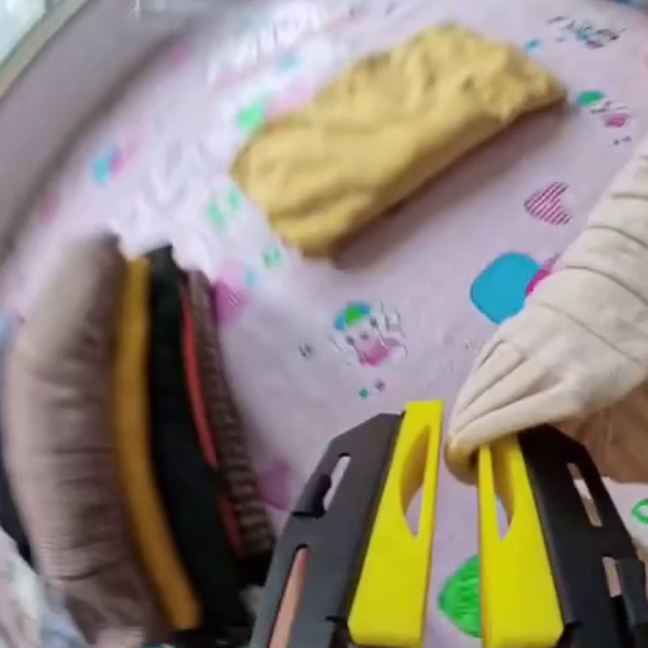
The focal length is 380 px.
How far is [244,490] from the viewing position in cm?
66.1

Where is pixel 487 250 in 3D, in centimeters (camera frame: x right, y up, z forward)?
(28.0, 14.0, 64.5)

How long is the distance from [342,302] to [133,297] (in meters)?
0.366

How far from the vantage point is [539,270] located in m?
0.591

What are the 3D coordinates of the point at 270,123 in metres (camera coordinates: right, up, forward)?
(-0.142, 0.450, 0.843)

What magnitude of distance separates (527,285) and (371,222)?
0.335m

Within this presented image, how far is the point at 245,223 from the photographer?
2.931 ft

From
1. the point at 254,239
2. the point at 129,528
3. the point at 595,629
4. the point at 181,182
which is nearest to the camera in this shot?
the point at 595,629

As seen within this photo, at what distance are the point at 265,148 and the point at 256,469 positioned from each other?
0.663 m

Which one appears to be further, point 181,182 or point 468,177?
point 181,182

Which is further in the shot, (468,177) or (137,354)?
(468,177)

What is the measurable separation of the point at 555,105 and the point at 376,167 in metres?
0.443

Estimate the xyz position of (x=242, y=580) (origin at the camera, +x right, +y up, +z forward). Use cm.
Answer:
(-16.5, -41.6, 56.6)

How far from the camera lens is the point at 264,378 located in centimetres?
74.9

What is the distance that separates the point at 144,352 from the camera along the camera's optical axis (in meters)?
0.602

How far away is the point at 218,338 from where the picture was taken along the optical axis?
820 millimetres

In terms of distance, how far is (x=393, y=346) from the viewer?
0.665m

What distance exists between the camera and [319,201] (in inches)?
28.55

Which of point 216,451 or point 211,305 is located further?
point 211,305

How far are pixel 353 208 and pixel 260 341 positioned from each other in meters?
0.305

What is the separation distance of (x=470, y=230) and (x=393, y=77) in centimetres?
40.8

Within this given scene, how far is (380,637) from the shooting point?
2.04 inches

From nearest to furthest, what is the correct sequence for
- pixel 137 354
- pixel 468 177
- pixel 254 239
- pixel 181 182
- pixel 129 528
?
1. pixel 129 528
2. pixel 137 354
3. pixel 468 177
4. pixel 254 239
5. pixel 181 182
